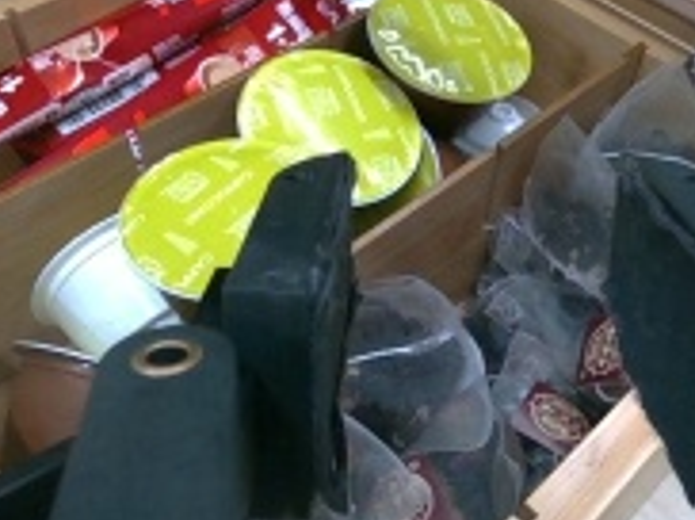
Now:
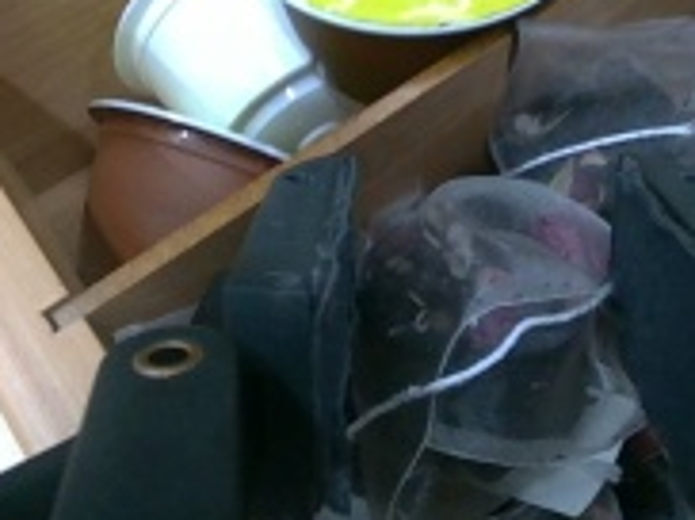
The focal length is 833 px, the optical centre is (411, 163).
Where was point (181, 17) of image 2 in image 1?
[82, 276]
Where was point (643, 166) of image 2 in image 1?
[371, 377]
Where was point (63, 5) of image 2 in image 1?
out of view
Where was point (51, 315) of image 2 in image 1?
out of view
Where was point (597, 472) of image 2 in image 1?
out of view
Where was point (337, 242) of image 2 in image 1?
on the gripper
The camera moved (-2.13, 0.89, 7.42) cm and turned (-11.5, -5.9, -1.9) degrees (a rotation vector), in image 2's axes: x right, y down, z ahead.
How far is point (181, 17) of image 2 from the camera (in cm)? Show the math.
Same point in image 1: (82, 276)
Lens distortion: small
Corrected for the turn = (82, 276) rotated by (11.5, 5.9, 1.9) degrees = (179, 98)
Parallax in y = 98 - 17 = 81 px
Pixels from centre = 98 - 163 = -65 px
Depth = (focal length * move down - pixels from centre * move ahead) / parallax = (833 * 0.89 - (-65) * 7.42) / 81 = (741.37 - (-482.3)) / 81 = 1223.67 / 81 = 15.1 cm
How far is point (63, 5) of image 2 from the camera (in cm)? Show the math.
Same point in image 1: out of view, so can't triangulate
Depth: about 14.7 cm
